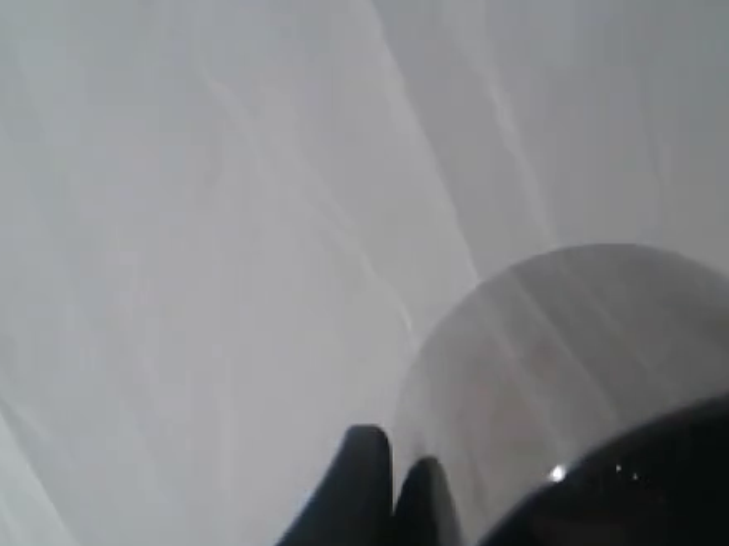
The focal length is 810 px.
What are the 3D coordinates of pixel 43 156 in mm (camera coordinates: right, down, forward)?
(-162, -59, 423)

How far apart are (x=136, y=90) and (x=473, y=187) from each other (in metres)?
0.176

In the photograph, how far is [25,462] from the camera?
0.477 metres

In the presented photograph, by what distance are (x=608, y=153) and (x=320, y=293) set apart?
0.167 m

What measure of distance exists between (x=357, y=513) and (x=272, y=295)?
0.355 metres

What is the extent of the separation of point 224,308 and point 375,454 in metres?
0.348

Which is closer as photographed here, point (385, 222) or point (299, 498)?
point (385, 222)

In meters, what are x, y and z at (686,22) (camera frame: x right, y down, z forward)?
(0.158, -0.123, 0.396)

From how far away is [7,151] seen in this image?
1.388ft

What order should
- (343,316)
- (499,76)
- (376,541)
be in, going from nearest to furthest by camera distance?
1. (376,541)
2. (499,76)
3. (343,316)

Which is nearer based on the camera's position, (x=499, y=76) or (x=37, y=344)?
(x=499, y=76)

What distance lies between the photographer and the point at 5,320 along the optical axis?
0.450m

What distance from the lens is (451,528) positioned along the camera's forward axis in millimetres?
86

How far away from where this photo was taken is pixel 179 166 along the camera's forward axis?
422 mm

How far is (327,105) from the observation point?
0.411 meters

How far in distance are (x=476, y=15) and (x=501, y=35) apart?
0.016 metres

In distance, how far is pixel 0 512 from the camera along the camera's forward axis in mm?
489

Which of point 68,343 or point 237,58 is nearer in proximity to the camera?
point 237,58

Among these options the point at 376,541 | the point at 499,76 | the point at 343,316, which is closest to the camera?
the point at 376,541

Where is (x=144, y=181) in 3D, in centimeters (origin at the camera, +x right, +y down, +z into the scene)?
(-11.3, -4.7, 42.5)

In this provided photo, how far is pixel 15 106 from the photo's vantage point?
0.417 m

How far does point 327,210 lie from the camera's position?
16.76 inches

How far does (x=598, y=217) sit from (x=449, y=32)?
0.401 ft
